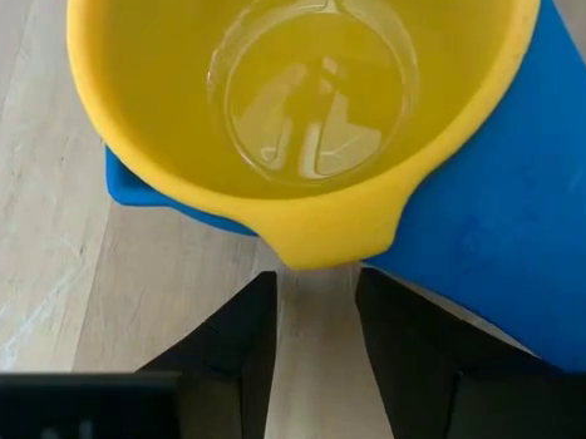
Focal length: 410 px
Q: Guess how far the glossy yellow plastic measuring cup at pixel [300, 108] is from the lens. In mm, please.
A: 101 millimetres
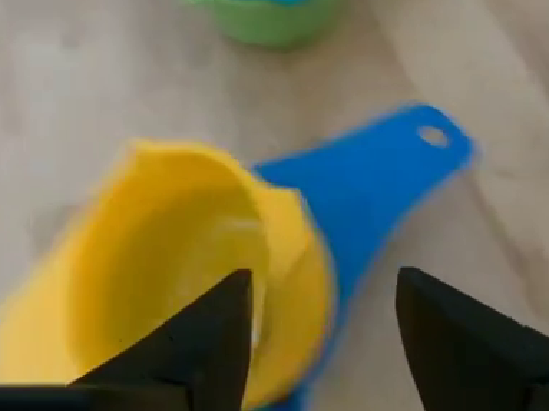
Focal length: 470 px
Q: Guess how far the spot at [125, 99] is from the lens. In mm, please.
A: 232 millimetres
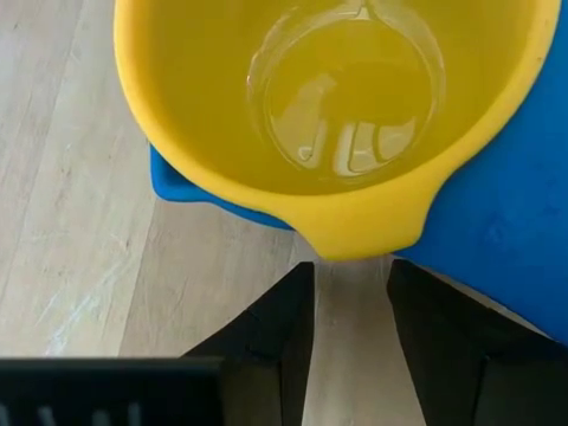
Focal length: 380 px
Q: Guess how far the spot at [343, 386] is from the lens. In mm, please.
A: 98 millimetres
